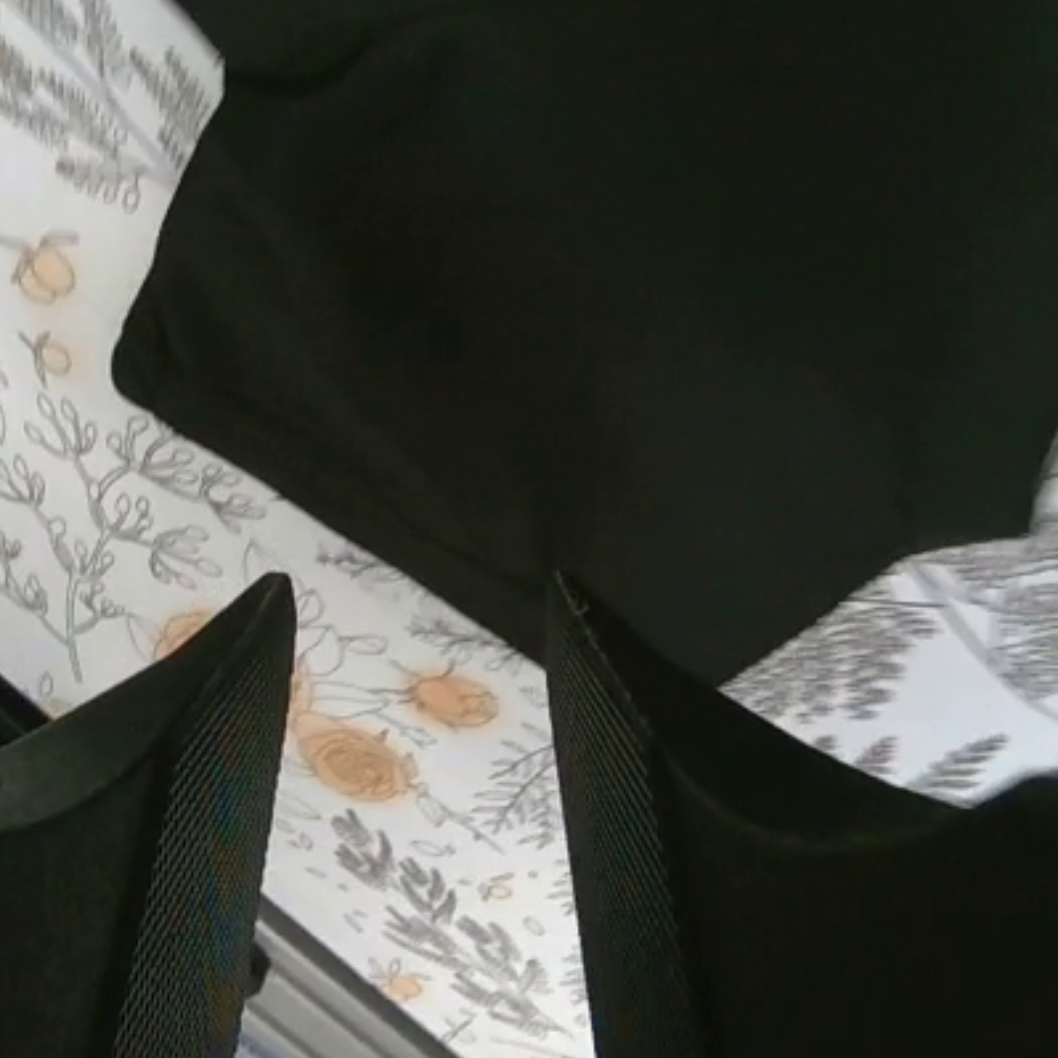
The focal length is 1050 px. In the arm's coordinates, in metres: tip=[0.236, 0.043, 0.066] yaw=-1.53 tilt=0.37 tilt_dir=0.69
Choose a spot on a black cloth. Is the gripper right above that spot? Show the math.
Black cloth: pixel (632, 237)
Spot straight below the gripper: (477, 428)
Error right in the image ≈ 0.024 m
Error up in the image ≈ 0.039 m
Image right, in the arm's axes = (cos(yaw), sin(yaw)) = (cos(-1.53), sin(-1.53)) = (0.041, -0.999)
Image up, in the arm's axes = (-sin(yaw), cos(yaw)) = (0.999, 0.041)
Move = error right × image right + error up × image up = 0.024 × (0.041, -0.999) + 0.039 × (0.999, 0.041) = (0.040, -0.022) m
Target = tip + move = (0.236, 0.043) + (0.040, -0.022) = (0.276, 0.021) m
Length of the move = √(0.040² + (-0.022)²) = 0.046 m
Lined up (within 0.02 m)? 0.046 ≥ 0.02, so no
